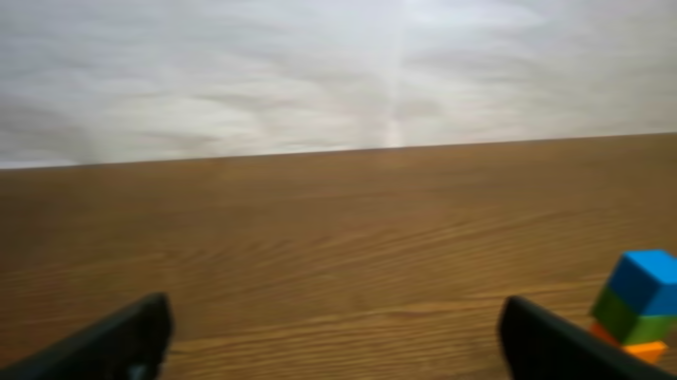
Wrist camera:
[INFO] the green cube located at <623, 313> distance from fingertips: 23 centimeters
